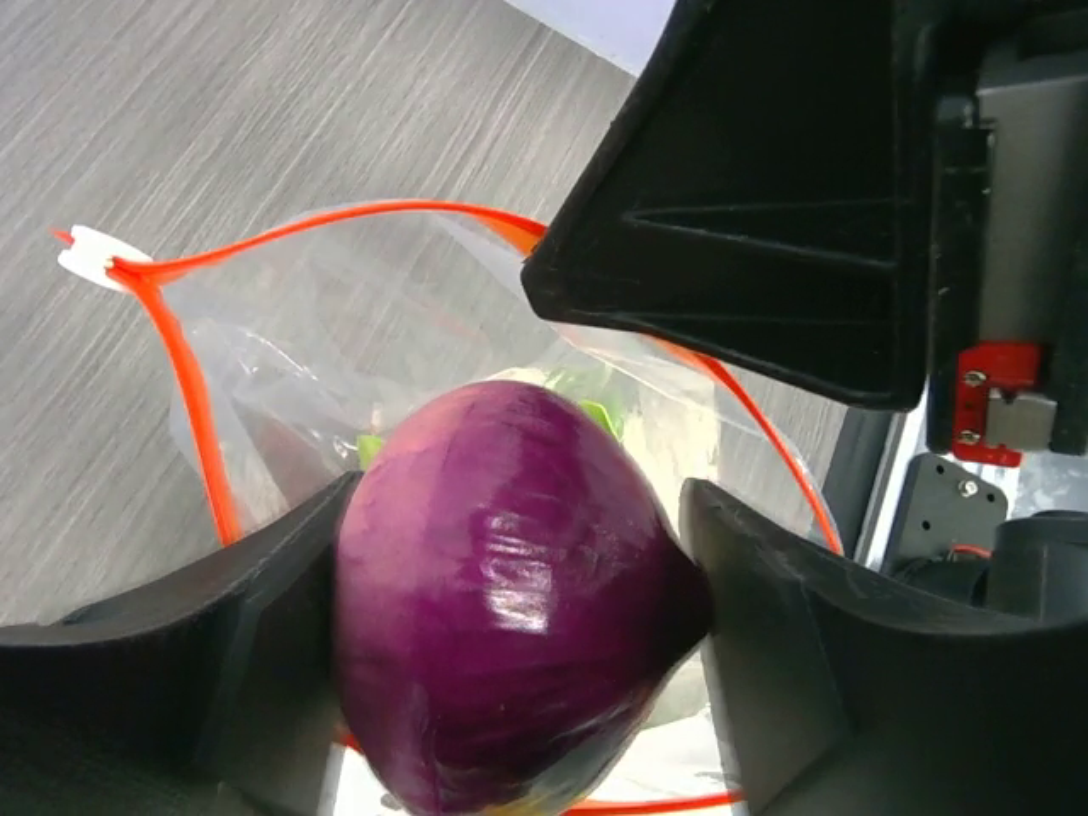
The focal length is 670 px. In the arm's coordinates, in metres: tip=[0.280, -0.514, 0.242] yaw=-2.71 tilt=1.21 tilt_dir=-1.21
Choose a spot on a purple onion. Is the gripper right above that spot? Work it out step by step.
Purple onion: pixel (502, 587)
Where the gripper would land: (530, 493)
Error right in the image ≈ -0.013 m
Error up in the image ≈ -0.023 m
Image right, in the arm's axes = (cos(yaw), sin(yaw)) = (cos(-2.71), sin(-2.71)) = (-0.908, -0.418)
Image up, in the arm's axes = (-sin(yaw), cos(yaw)) = (0.418, -0.908)
Move = error right · image right + error up · image up = -0.013 · (-0.908, -0.418) + (-0.023) · (0.418, -0.908) = (0.002, 0.026) m
Goal = tip + move = (0.280, -0.514) + (0.002, 0.026) = (0.282, -0.488) m
Distance to move = √(0.002² + 0.026²) = 0.026 m
Lined up (within 0.02 m)? 0.026 ≥ 0.02, so no
